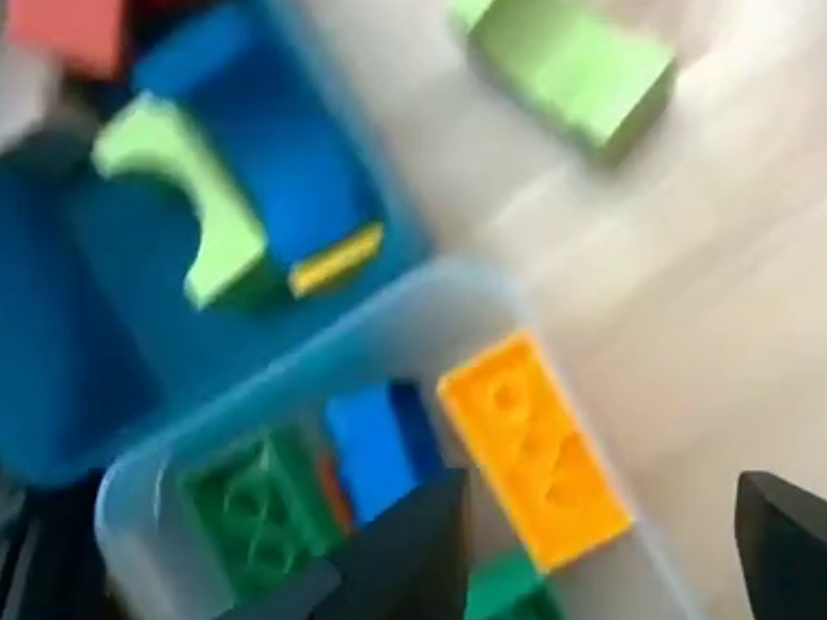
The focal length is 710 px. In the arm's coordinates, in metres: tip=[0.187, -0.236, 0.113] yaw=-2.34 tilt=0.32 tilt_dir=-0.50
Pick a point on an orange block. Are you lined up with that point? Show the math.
Orange block: pixel (537, 451)
Where the gripper would land: (586, 431)
Offset right in the picture ≈ -0.014 m
Offset up in the picture ≈ -0.005 m
Picture right, in the arm's axes = (cos(yaw), sin(yaw)) = (cos(-2.34), sin(-2.34)) = (-0.696, -0.718)
Picture up, in the arm's axes = (-sin(yaw), cos(yaw)) = (0.718, -0.696)
Move = offset right × picture right + offset up × picture up = -0.014 × (-0.696, -0.718) + (-0.005) × (0.718, -0.696) = (0.006, 0.014) m
Goal = tip + move = (0.187, -0.236) + (0.006, 0.014) = (0.193, -0.222) m
Length of the move = √(0.006² + 0.014²) = 0.015 m
Lined up (within 0.02 m)? 0.015 < 0.02, so yes
